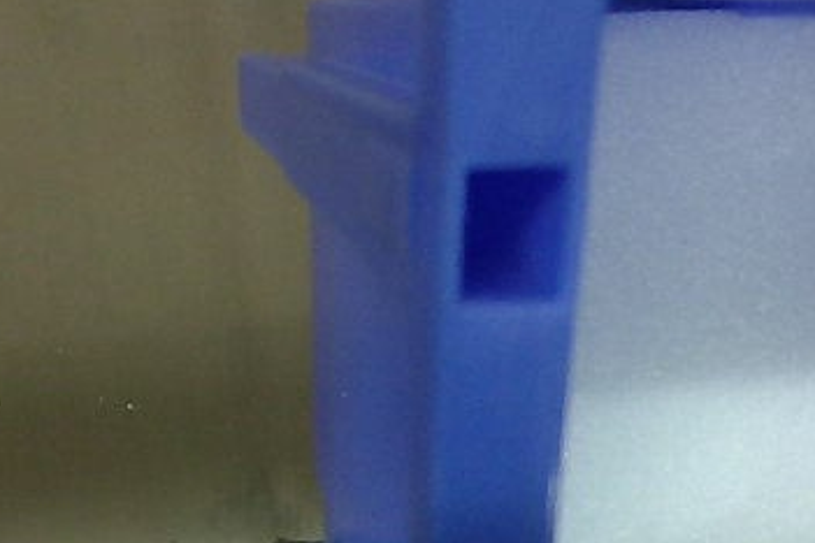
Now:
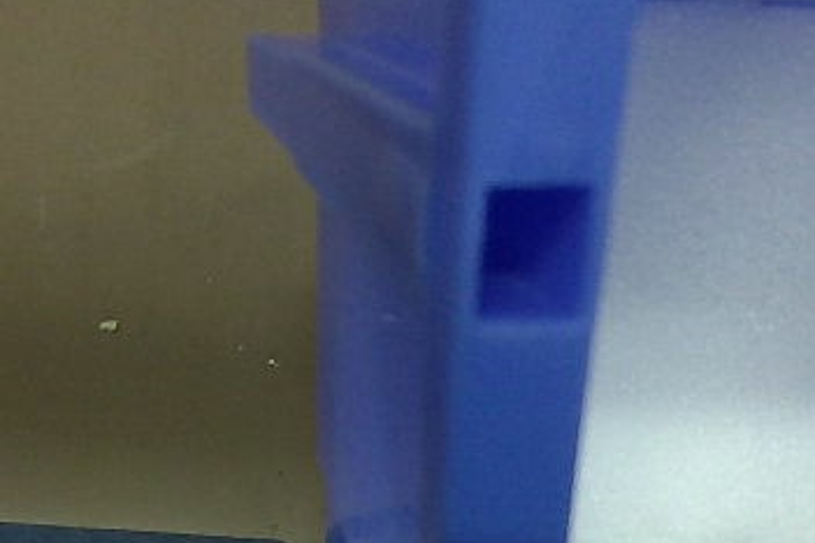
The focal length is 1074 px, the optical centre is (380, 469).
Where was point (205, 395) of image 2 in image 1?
[90, 444]
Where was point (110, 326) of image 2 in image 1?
out of view
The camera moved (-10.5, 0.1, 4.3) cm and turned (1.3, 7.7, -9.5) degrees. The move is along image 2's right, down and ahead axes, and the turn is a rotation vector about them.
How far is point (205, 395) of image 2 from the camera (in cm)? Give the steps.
Same point in image 1: (90, 444)
Lens distortion: small
With the camera's turn undone = (90, 444) rotated by (-1.3, -7.7, 9.5) degrees = (-64, 406)
Shift in x = -64 − 205 = -269 px
Pixels from centre = -64 − 380 = -444 px
Depth = (focal length × move right − pixels from centre × move ahead) ÷ shift = (1074 × (-10.5) − (-444) × 4.3) ÷ (-269) = (-11277 − (-1909.2)) ÷ (-269) = -9367.8 ÷ (-269) = 34.8 cm
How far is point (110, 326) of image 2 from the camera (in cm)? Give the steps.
Same point in image 1: out of view, so can't triangulate
Depth ≈ 33.6 cm
